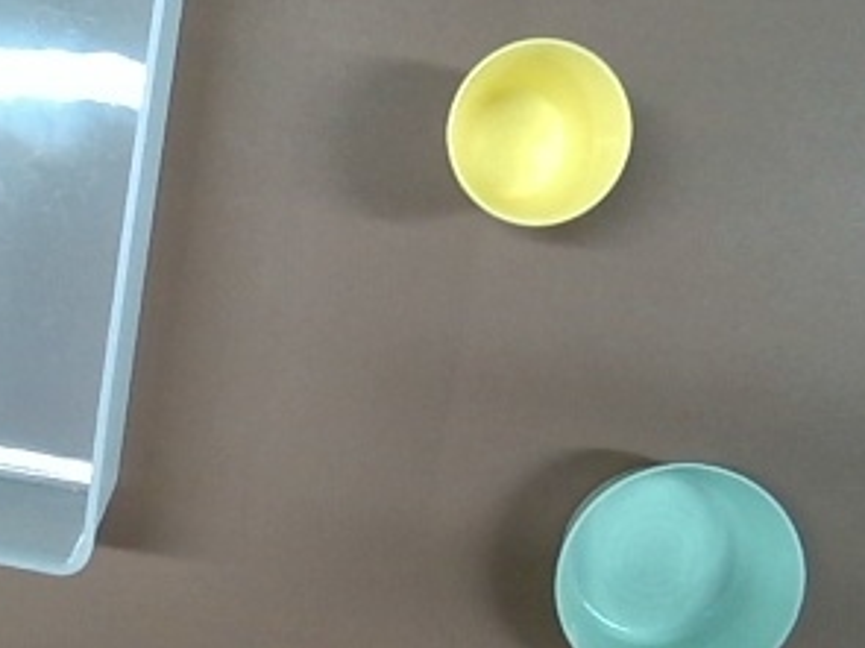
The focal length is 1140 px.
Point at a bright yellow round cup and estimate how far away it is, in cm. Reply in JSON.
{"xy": [538, 136], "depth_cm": 55.1}
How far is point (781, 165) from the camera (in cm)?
55.2
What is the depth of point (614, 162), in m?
0.49
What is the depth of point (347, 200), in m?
0.56
